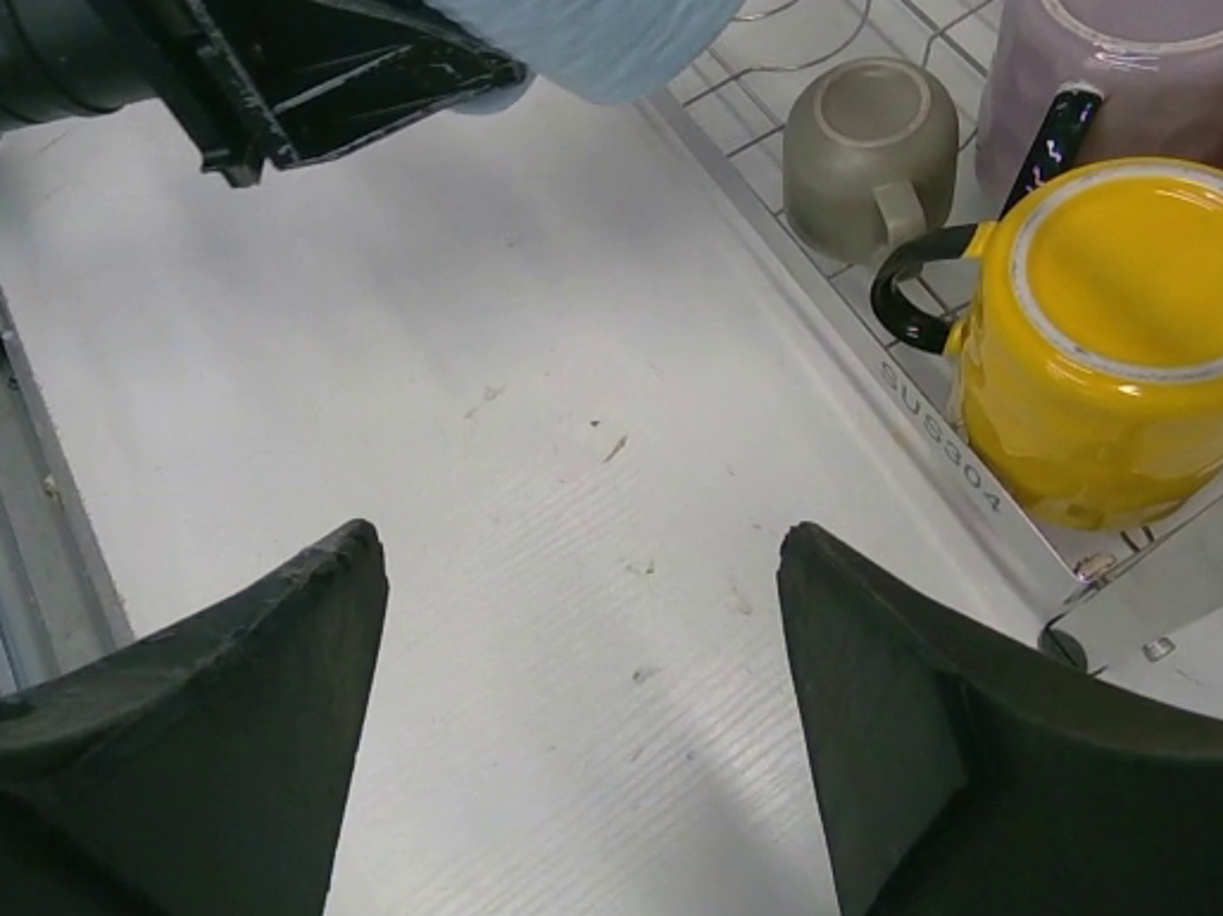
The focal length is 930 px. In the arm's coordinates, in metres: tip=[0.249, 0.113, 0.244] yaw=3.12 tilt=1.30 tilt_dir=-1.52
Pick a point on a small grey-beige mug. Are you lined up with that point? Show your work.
Small grey-beige mug: pixel (869, 148)
Where the gripper would land, going straight down: (729, 715)
Gap right in the image ~ 0.069 m
Gap up in the image ~ 0.175 m
Image right, in the arm's axes = (cos(yaw), sin(yaw)) = (cos(3.12), sin(3.12)) = (-1.000, 0.022)
Image up, in the arm's axes = (-sin(yaw), cos(yaw)) = (-0.022, -1.000)
Move = gap right * image right + gap up * image up = 0.069 * (-1.000, 0.022) + 0.175 * (-0.022, -1.000) = (-0.073, -0.173) m
Target = tip + move = (0.249, 0.113) + (-0.073, -0.173) = (0.176, -0.060) m
Distance to move = sqrt((-0.073)**2 + (-0.173)**2) = 0.188 m
Lined up (within 0.02 m)? 0.188 >= 0.02, so no
